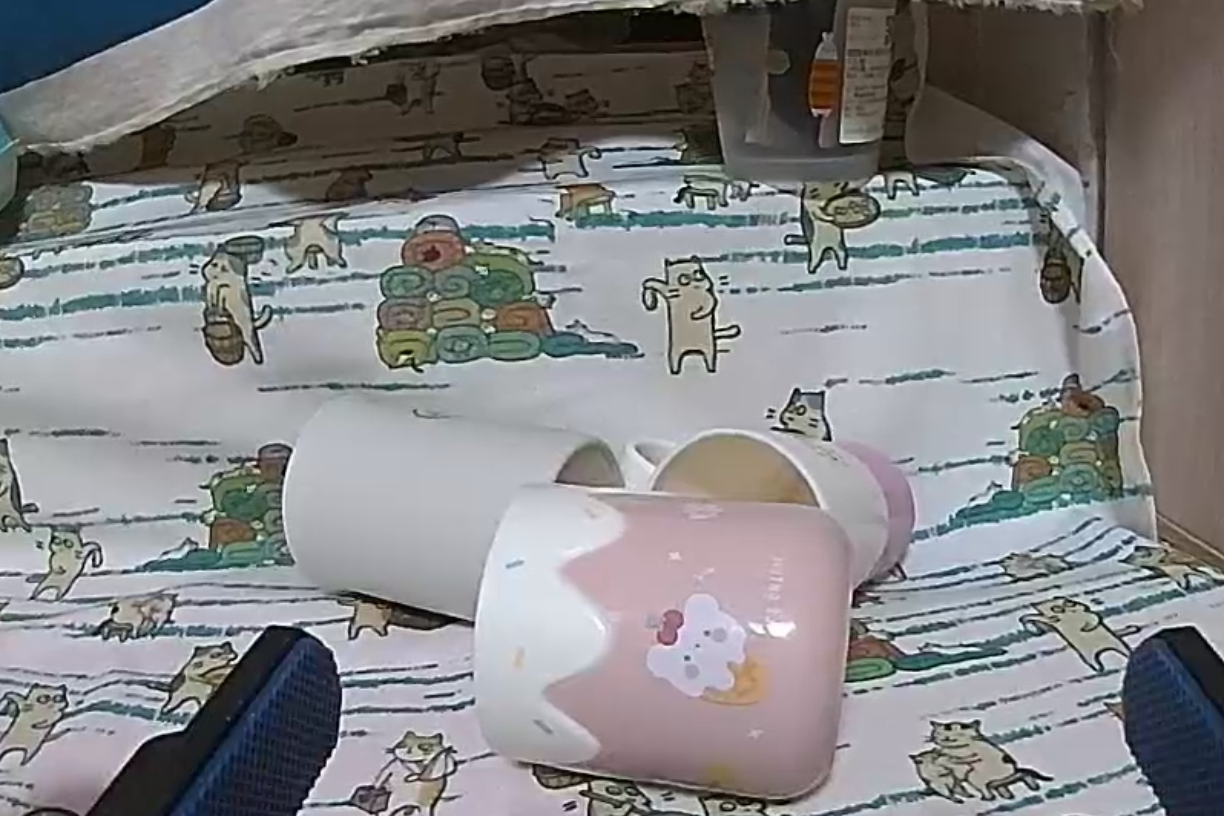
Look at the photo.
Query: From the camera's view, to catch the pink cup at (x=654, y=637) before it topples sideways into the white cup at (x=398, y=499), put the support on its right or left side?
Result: left
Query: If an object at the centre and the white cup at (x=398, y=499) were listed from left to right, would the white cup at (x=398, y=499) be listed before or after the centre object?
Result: before
